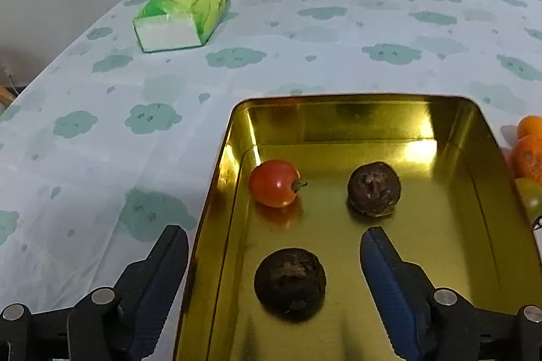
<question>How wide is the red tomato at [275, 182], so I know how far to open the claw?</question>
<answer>1.3 inches</answer>
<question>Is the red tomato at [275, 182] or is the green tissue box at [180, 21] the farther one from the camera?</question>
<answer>The green tissue box</answer>
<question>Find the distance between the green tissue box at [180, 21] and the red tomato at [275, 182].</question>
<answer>10.5 inches</answer>
